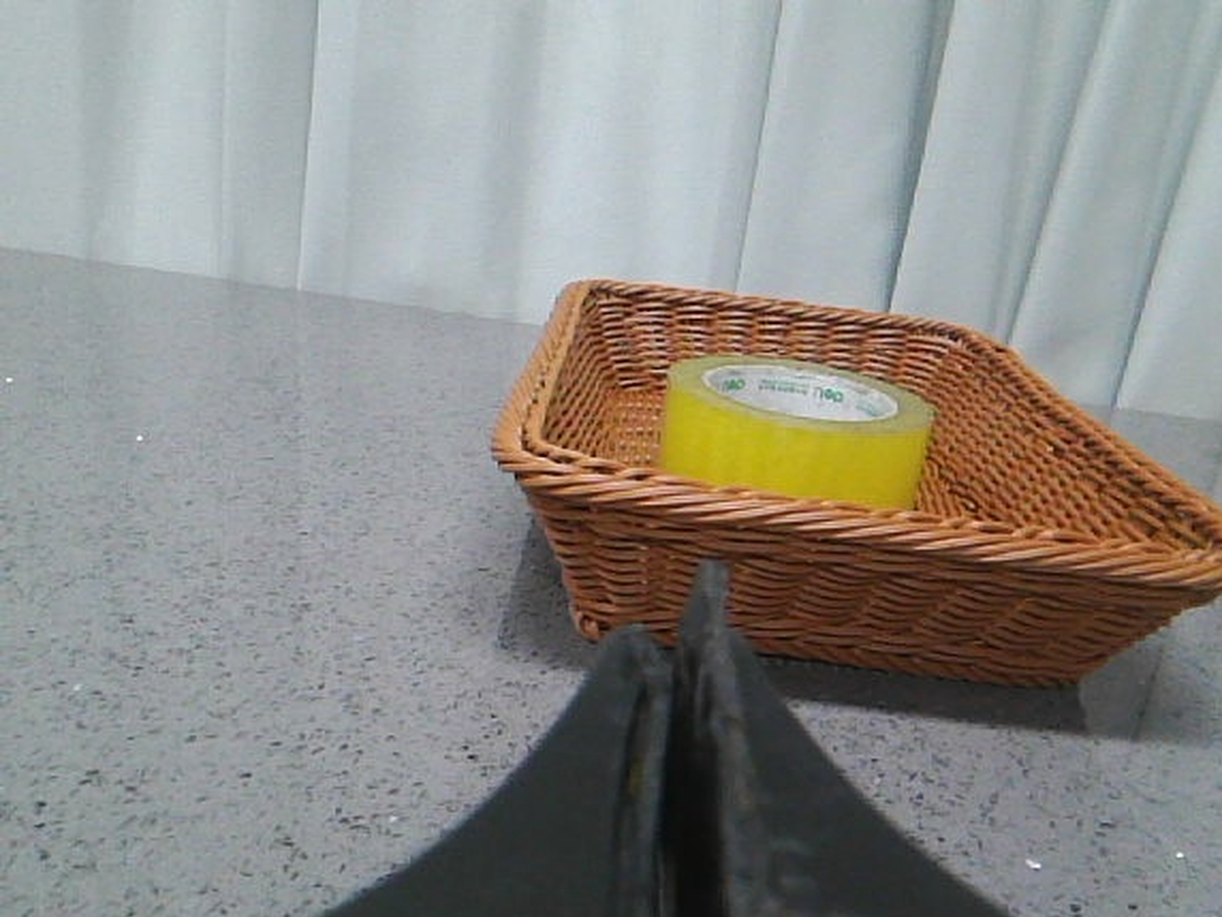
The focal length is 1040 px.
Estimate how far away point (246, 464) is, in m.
0.446
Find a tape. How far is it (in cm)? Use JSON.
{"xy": [800, 428], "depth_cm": 38.4}
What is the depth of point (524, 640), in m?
0.339
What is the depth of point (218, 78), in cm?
71.9
